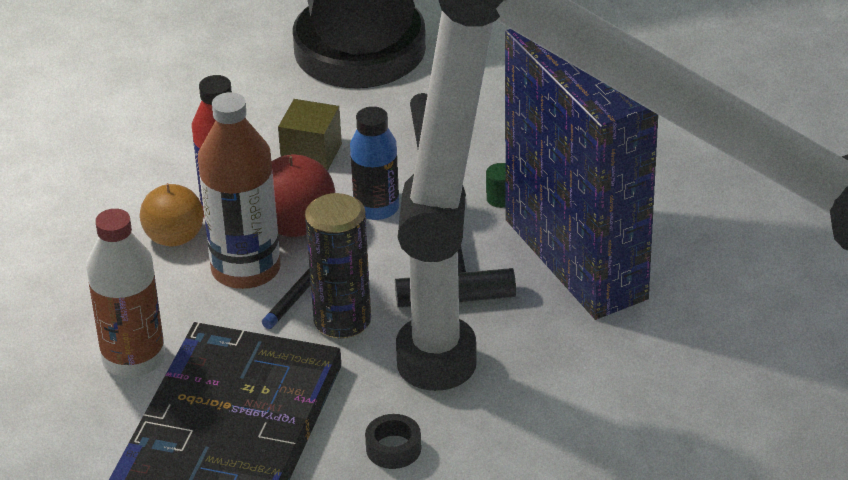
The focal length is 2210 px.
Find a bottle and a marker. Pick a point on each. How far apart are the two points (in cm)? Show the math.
Bottle: pixel (375, 164), depth ≈ 209.9 cm
Marker: pixel (287, 301), depth ≈ 203.8 cm
Difference across the image ≈ 15.1 cm
Depth difference = 209.9 - 203.8 = 6.1 cm
Total distance = √(difference across the image² + depth difference²) = √(15.1² + 6.1²) = 16.3 cm
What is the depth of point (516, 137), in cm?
204.7
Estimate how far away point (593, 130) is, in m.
1.90
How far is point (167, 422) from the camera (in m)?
1.91
